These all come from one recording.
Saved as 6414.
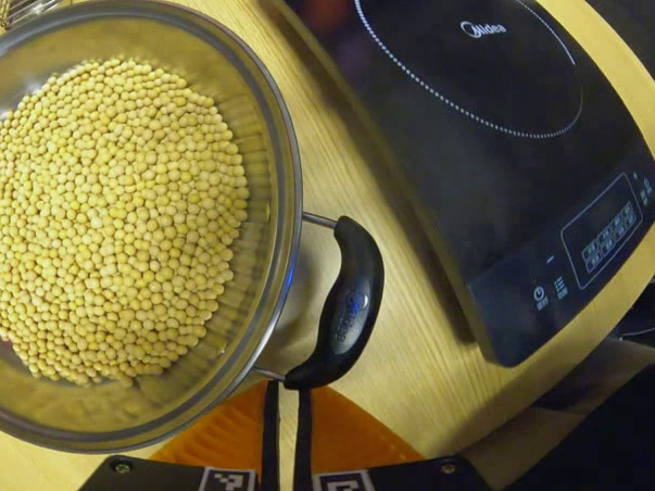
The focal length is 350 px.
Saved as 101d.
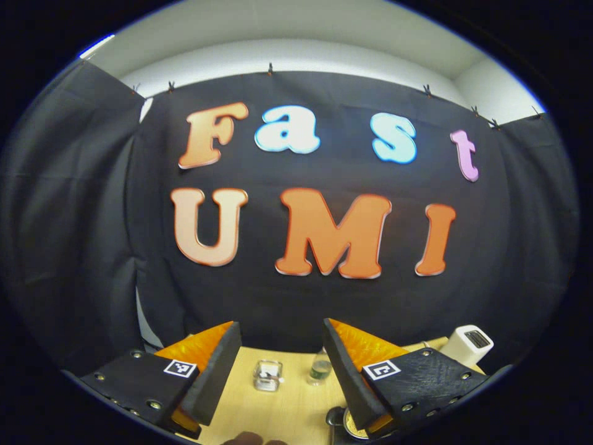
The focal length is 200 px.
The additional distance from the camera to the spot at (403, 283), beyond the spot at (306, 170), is 8.8 cm.
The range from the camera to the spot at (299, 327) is 60.1 cm.
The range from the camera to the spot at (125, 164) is 43.9 cm.
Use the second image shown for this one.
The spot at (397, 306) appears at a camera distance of 57.4 cm.
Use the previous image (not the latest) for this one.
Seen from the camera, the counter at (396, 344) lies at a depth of 17.8 cm.
